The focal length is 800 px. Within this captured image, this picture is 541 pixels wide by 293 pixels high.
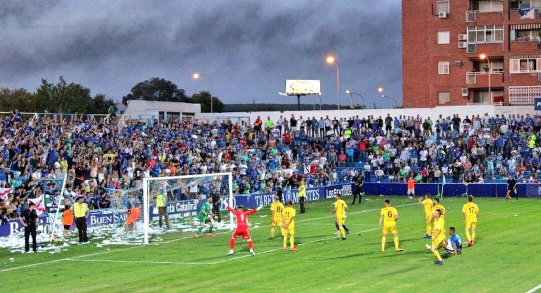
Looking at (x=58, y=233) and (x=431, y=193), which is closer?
(x=58, y=233)

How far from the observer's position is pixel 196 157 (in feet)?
170

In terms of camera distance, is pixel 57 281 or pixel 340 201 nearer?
pixel 57 281

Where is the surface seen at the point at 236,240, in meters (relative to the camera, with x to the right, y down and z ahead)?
(-1.41, 3.85, 32.72)

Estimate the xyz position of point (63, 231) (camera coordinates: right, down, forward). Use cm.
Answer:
(-872, 360, 3366)

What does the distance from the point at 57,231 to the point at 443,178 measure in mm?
33297

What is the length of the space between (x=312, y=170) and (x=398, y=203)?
8354 millimetres

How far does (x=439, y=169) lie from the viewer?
60562 mm

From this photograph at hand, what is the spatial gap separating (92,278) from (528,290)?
41.0ft

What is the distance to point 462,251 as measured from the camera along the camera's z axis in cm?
2723

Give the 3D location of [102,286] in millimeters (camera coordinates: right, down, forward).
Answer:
(-4724, 3947, 22484)

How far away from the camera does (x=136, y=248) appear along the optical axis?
31.4m

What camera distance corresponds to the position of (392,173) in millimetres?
60656

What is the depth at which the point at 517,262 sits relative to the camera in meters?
24.9

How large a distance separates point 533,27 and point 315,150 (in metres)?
30.2

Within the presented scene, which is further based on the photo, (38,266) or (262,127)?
(262,127)

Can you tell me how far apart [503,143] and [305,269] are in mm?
41799

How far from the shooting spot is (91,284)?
74.8 ft

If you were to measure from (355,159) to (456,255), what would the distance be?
3856cm

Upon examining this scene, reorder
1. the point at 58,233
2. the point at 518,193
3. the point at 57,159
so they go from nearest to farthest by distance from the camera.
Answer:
the point at 58,233, the point at 57,159, the point at 518,193

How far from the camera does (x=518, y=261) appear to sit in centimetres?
2505

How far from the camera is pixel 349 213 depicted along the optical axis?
45562mm

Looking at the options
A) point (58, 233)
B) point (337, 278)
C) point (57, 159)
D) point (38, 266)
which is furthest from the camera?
point (57, 159)
